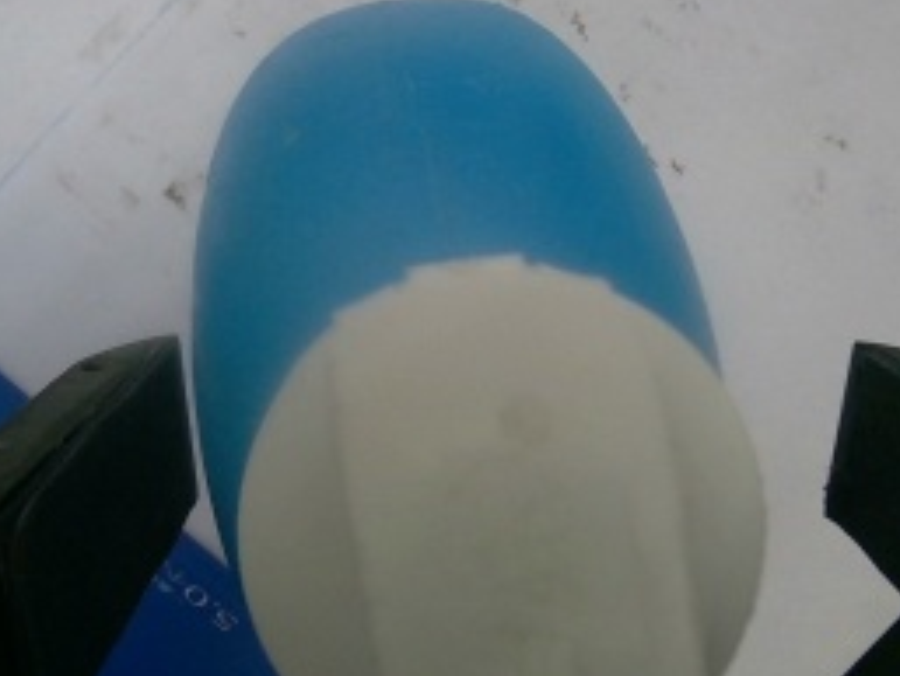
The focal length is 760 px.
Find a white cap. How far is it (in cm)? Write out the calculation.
Position in the image: (502, 506)
Edges: (243, 500), (761, 500)
Span in pixels = 761 − 243 = 518 px
Real span ≈ 2.9 cm
Depth = focal length × real span / span in pixels = 760 × 2.9 / 518 = 4.3 cm
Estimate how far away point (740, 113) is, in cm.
23.3
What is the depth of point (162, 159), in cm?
22.7
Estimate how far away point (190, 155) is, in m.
0.228
